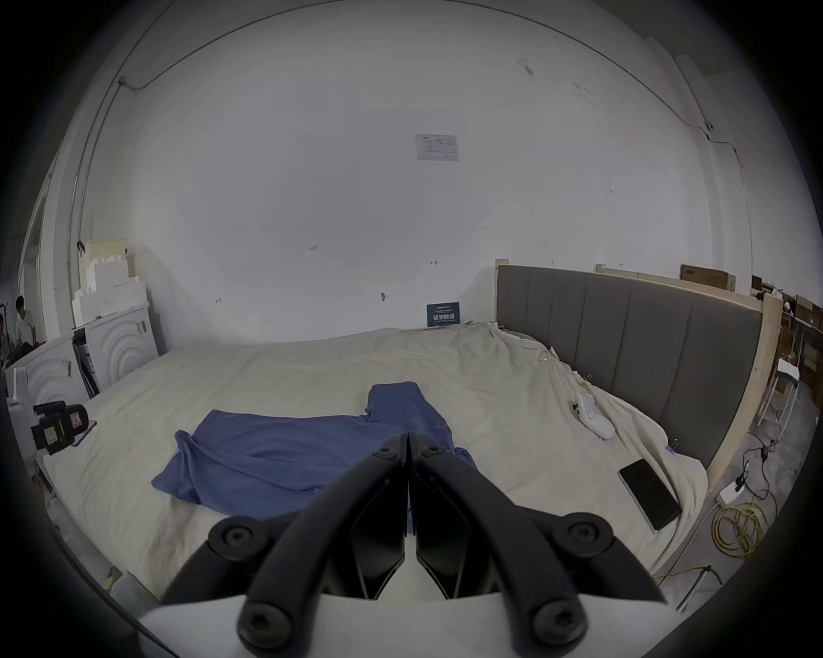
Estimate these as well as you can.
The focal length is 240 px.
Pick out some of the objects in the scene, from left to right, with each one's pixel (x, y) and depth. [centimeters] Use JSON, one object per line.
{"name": "blue folded shirt", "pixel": [257, 467], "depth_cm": 35.2}
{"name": "white handheld device", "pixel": [584, 405], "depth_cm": 41.6}

